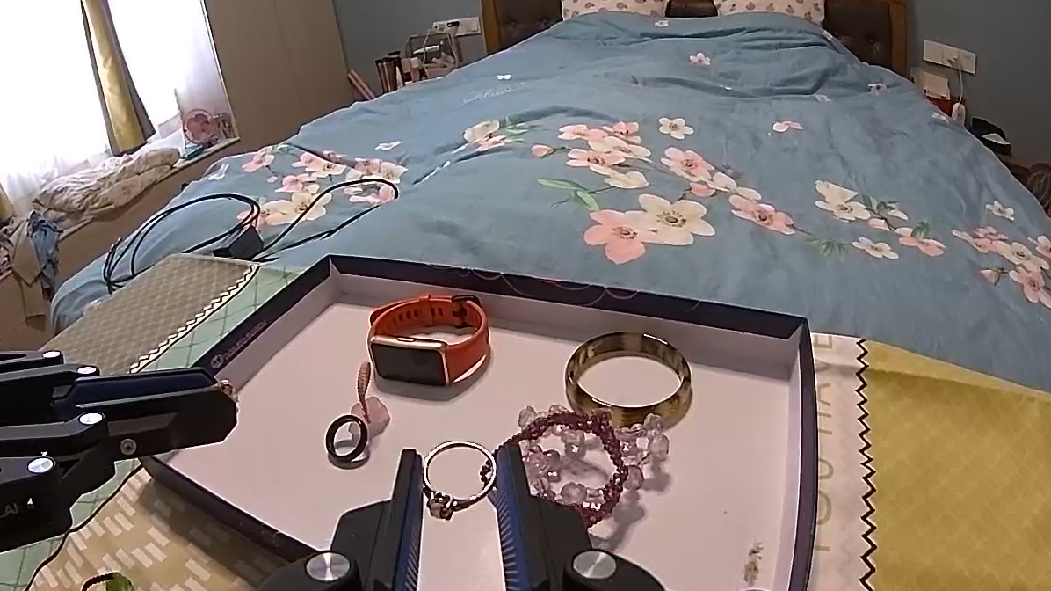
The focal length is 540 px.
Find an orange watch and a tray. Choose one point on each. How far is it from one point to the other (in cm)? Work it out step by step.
Orange watch: at (401, 356), depth ~ 27.1 cm
Tray: at (738, 484), depth ~ 19.4 cm
Difference across the image ~ 15.2 cm
Depth difference = 27.1 - 19.4 = 7.7 cm
Total distance = sqrt(difference across the image**2 + depth difference**2) = sqrt(15.2**2 + 7.7**2) = 17.0 cm
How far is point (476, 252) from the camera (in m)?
0.52
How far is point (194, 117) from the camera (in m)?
2.27
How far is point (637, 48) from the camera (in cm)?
141.4
